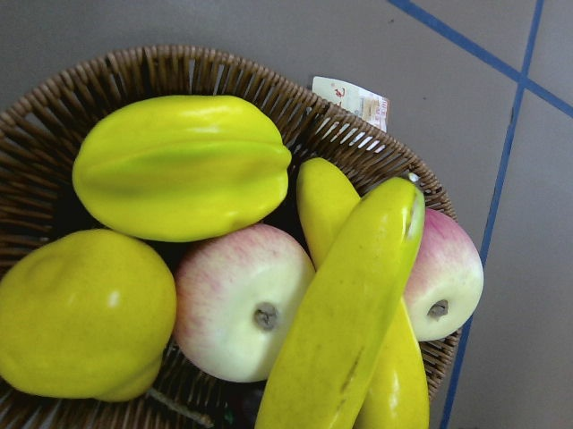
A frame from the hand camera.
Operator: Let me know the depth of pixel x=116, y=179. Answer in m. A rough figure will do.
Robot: 0.18
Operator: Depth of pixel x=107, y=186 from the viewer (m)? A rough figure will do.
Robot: 0.18
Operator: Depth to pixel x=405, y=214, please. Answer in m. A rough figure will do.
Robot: 0.18
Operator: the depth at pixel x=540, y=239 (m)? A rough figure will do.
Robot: 0.41
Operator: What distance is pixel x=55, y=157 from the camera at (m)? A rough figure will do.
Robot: 0.19
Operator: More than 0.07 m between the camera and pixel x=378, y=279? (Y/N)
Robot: Y
